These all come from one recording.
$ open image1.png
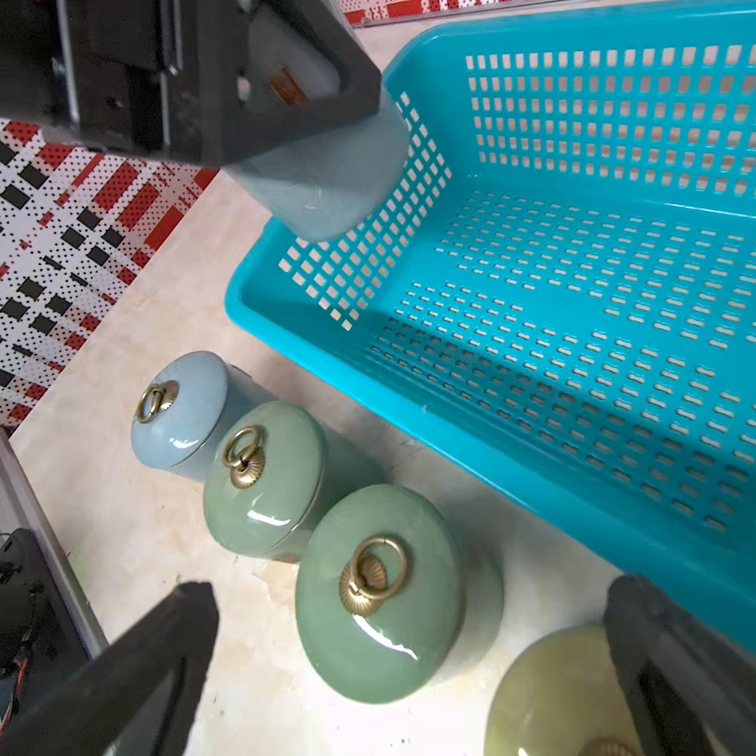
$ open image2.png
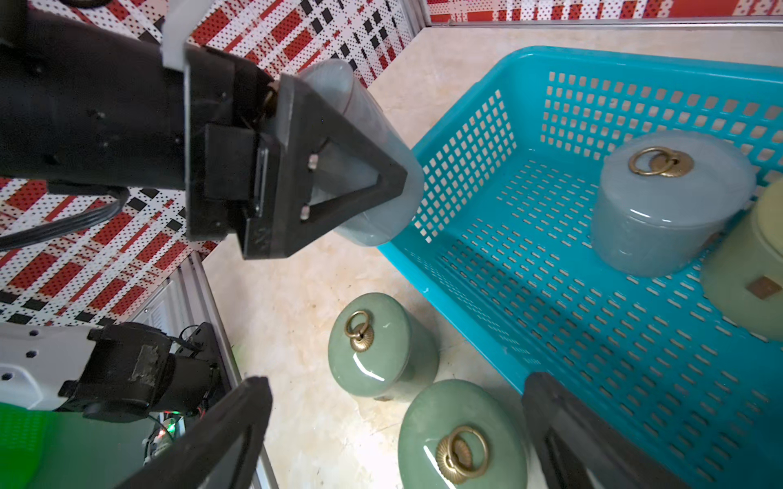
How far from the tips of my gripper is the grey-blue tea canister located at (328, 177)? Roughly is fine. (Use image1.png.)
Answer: It measures 15 cm.
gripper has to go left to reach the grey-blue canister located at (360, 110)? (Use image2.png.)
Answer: Yes.
